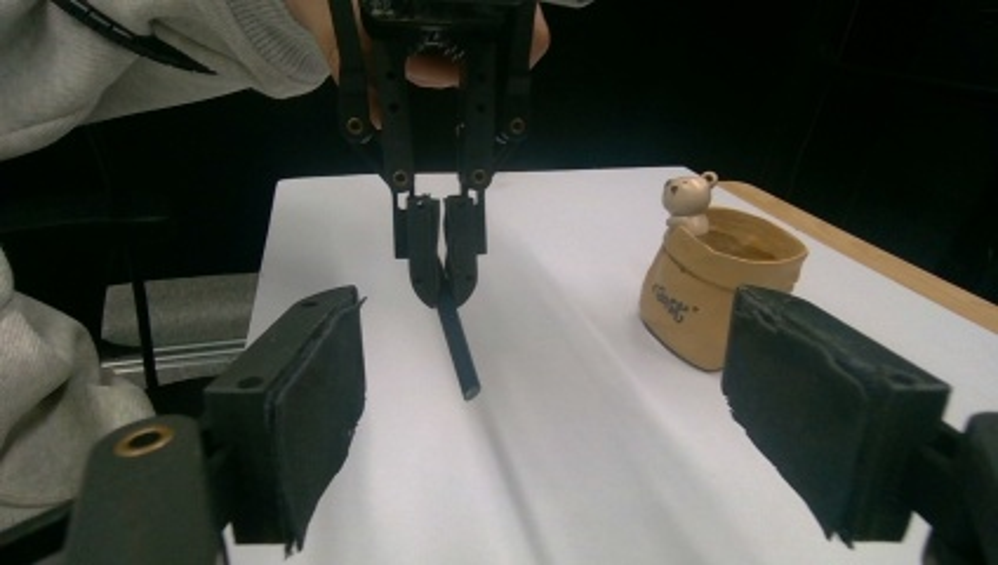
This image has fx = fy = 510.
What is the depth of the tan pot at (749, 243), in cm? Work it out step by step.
True size ≈ 9.8 cm
Edges: (658, 338), (764, 221)
Apparent size = √((764 − 658)² + (338 − 221)²) = 158 px
Distance = focal length × true size ÷ apparent size = 510 × 9.8 ÷ 158 = 31.6 cm
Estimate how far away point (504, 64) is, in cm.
17.8
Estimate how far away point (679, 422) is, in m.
0.269
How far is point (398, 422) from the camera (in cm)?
25.4
